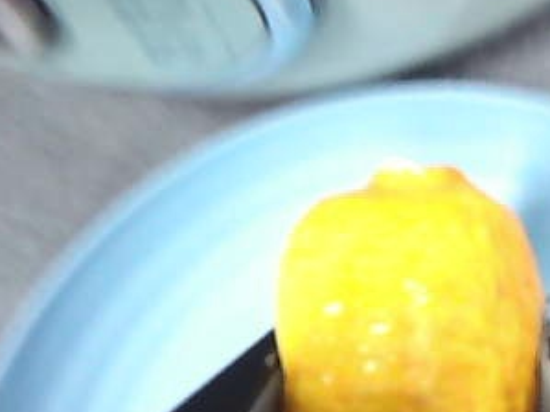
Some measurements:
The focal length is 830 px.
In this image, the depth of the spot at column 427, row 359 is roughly 10.0 cm.
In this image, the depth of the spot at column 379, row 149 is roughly 19.8 cm.
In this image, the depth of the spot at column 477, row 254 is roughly 10.7 cm.
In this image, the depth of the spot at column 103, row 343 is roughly 20.6 cm.
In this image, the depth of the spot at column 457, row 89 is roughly 18.7 cm.
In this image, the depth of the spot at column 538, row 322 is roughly 11.4 cm.
